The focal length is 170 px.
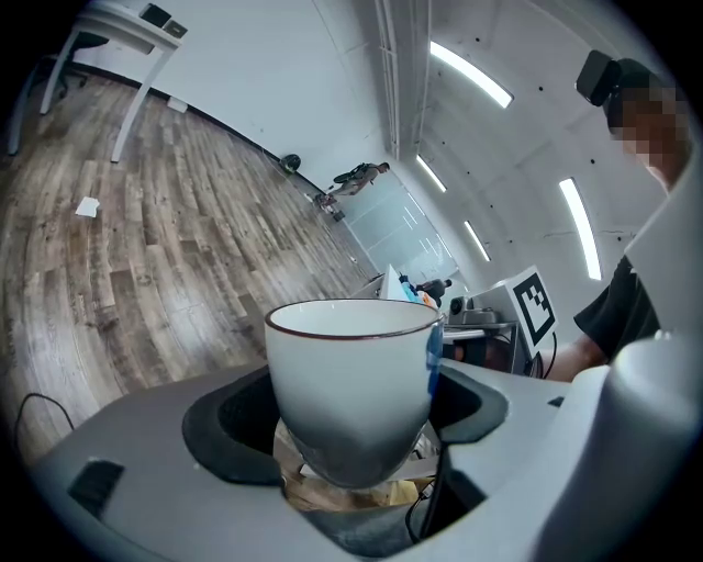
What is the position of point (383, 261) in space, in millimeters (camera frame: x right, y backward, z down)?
(1039, -5459, -623)

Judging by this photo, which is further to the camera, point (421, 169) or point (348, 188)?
point (421, 169)

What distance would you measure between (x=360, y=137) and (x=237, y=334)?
4.971 m

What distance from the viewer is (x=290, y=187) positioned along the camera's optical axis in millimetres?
2785

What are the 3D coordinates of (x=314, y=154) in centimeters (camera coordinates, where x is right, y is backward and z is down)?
(-90.9, -335.9, -302.4)

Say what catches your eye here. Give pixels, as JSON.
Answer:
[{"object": "cup", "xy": [352, 384]}]

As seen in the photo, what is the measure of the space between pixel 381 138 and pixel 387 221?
8.371ft

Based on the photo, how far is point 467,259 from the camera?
4864 millimetres

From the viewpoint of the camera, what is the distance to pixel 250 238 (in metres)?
1.198

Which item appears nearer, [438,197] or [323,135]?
[323,135]

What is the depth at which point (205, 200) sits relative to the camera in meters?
0.921

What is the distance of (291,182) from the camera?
2995mm

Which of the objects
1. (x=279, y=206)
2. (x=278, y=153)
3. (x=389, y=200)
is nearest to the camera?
(x=279, y=206)

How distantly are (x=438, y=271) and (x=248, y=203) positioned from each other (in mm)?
5449

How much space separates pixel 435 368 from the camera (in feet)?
0.204

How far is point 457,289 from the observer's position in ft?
16.853

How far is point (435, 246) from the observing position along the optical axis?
5.058 metres

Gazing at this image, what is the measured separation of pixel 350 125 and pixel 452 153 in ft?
8.994
